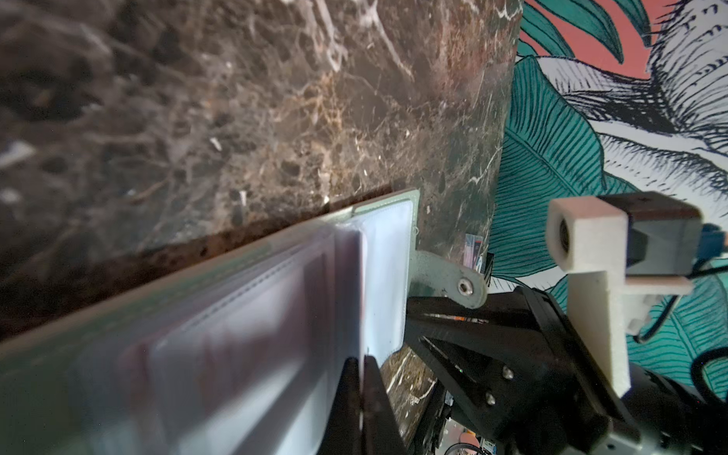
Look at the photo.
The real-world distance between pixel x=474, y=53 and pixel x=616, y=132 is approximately 35.7 cm.
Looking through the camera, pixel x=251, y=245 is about 7.7 cm away.
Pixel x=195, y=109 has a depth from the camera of 6.0 cm.
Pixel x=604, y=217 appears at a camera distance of 11.7 cm.
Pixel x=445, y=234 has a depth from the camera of 25.1 cm.
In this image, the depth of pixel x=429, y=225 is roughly 20.8 cm.
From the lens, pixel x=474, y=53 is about 22.3 cm away.
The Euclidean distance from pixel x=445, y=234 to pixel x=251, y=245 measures 20.7 cm.
